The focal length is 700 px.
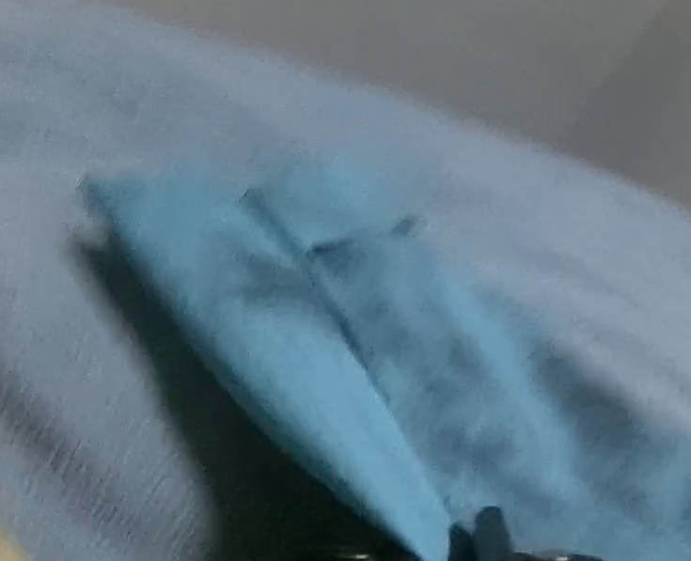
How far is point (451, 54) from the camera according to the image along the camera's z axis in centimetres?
209.5

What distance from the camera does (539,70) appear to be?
2.251m

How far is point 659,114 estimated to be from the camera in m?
2.199

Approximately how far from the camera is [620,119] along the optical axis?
230.9 centimetres

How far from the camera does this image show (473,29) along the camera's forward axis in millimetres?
2064

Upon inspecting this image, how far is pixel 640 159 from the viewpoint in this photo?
2233mm
